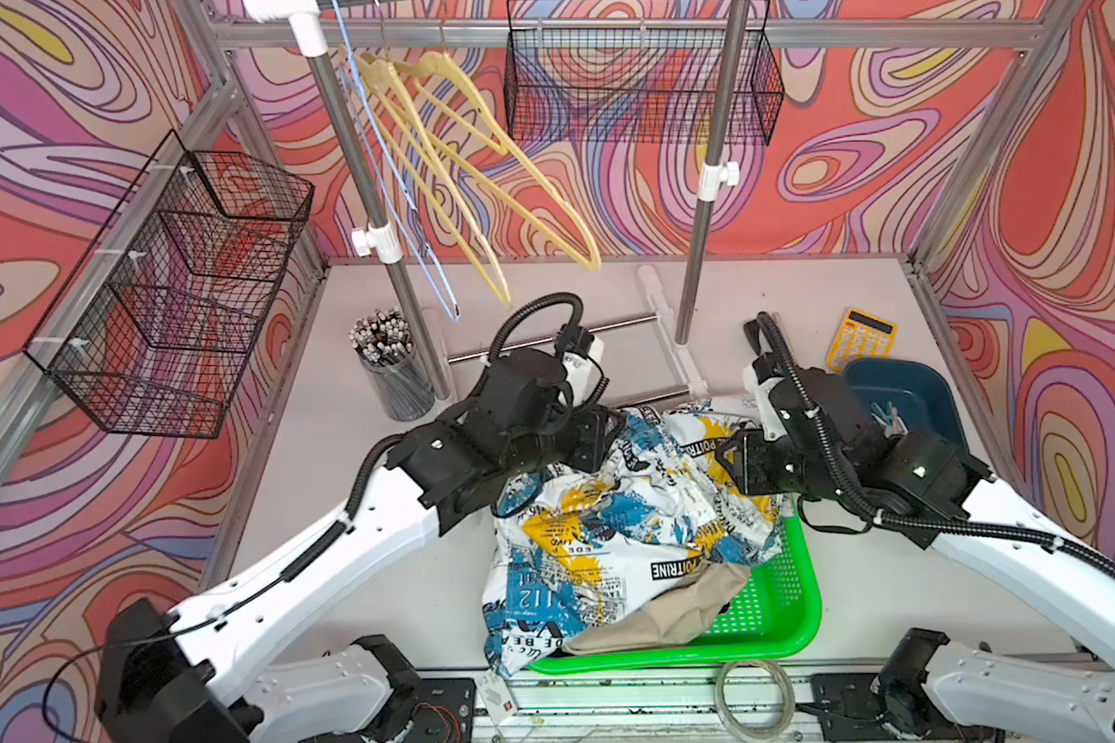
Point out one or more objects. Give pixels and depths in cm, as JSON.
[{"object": "yellow calculator", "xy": [859, 335], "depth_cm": 109.1}, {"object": "clear tape roll", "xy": [724, 714], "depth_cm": 73.2}]
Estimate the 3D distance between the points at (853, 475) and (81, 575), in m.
0.811
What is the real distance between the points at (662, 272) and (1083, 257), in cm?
61.7
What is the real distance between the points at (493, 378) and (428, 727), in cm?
47.0
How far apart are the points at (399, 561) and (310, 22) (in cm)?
43.6
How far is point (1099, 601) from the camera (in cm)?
43.3
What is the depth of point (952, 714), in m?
0.617
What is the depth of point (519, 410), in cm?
55.7
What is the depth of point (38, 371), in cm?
60.2
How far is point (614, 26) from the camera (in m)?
0.886
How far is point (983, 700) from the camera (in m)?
0.580
